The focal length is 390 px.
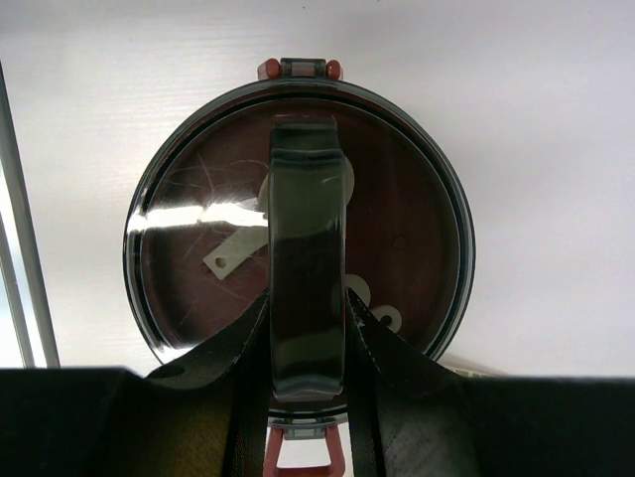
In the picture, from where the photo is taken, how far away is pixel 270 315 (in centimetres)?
11.6

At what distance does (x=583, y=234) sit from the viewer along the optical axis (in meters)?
0.352

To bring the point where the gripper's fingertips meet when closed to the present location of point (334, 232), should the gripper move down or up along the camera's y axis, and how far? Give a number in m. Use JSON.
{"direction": "up", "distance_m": 0.023}

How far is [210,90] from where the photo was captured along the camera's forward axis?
12.33 inches

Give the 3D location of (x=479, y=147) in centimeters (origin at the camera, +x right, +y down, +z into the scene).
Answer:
(14.0, -8.1, 33.4)

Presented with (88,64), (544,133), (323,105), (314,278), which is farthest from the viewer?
(544,133)

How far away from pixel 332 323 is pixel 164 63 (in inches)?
11.22

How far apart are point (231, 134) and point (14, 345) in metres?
0.321

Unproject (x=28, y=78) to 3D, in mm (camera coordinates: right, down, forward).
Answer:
(-228, -129, 303)

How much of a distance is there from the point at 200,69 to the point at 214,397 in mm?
314

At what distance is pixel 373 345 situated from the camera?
9.1 cm

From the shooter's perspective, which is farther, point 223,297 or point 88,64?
point 88,64

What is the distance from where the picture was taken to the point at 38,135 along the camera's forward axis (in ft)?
1.018

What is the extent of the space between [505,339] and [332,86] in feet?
1.028

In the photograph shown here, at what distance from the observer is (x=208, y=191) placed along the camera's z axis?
0.157 m

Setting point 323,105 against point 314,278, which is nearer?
point 314,278

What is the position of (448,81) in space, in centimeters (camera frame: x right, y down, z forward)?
(11.0, -13.4, 32.4)

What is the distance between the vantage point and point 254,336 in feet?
0.318

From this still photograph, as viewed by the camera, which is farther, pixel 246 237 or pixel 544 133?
pixel 544 133

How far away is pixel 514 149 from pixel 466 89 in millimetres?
67

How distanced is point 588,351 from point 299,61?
0.389 meters

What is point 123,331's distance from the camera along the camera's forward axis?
0.339 m

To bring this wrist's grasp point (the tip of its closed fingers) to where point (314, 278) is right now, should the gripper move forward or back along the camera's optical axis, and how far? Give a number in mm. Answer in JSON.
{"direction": "back", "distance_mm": 35}

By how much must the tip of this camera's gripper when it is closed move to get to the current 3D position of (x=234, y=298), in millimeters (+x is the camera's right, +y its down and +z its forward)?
(-33, 5, 24)

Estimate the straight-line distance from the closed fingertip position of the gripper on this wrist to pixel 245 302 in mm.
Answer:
38

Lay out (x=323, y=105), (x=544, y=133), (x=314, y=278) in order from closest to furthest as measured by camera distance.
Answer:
(x=314, y=278)
(x=323, y=105)
(x=544, y=133)

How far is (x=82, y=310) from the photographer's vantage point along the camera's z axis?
33.4 cm
